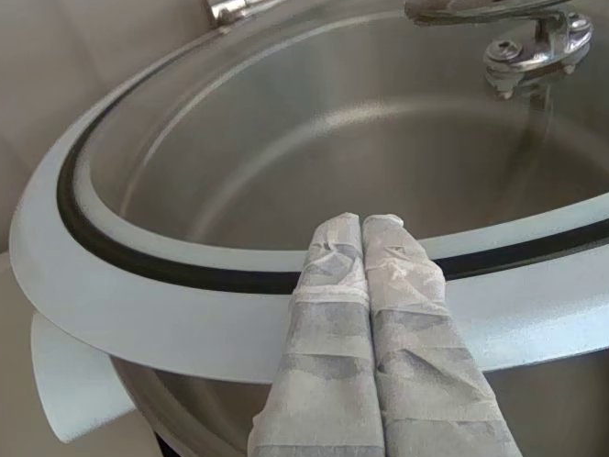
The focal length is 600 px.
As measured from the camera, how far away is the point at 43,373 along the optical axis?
0.273m

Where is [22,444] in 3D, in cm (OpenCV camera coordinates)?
(-17.5, 13.4, 36.3)

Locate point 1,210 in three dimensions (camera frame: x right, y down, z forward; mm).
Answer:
(-220, -12, 439)

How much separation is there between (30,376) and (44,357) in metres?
0.135

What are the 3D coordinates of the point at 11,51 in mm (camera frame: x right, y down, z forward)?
(-177, -106, 370)

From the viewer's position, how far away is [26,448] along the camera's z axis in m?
0.361

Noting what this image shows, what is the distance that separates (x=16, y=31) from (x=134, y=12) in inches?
2.80

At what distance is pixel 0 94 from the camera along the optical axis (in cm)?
38.4

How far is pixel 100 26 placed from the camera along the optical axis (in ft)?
1.263

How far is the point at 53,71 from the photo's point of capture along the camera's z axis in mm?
390

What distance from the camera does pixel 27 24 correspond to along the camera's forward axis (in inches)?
14.34

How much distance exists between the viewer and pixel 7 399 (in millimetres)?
386

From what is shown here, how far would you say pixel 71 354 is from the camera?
279 millimetres

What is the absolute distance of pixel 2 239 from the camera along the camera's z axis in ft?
1.489
